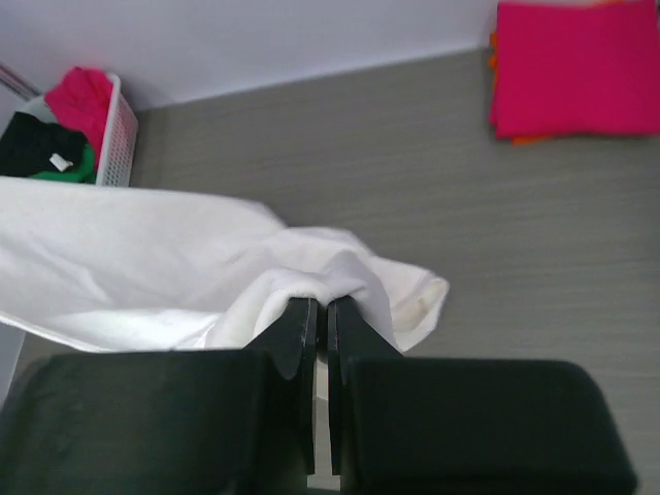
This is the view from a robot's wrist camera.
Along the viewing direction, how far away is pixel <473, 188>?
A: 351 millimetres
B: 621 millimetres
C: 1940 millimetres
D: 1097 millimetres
B
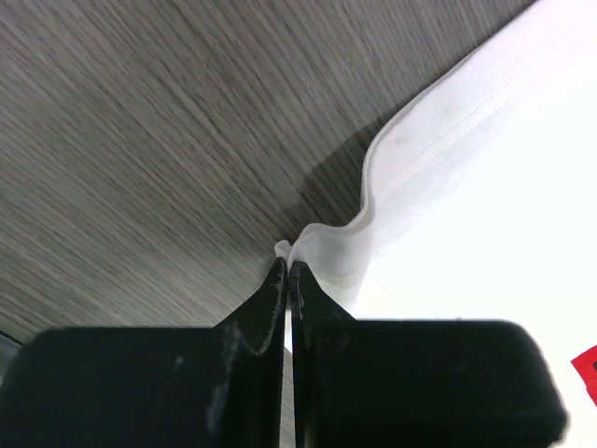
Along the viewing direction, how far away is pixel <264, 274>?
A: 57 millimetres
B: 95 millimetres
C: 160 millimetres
C
